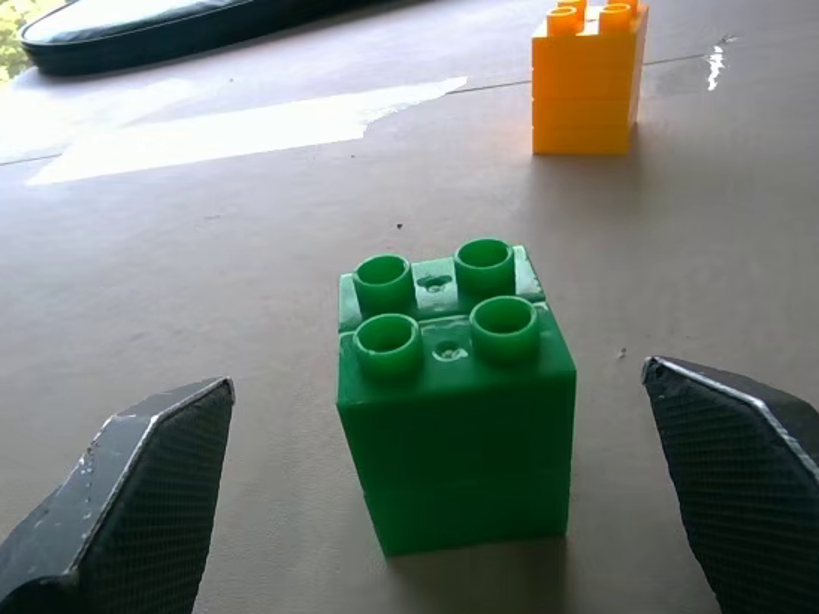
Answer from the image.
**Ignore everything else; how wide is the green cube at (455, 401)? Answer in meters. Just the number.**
0.036

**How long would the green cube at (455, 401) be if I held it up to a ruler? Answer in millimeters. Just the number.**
53

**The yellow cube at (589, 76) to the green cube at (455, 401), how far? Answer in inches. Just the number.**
6.6

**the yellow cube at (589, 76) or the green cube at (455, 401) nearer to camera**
green cube

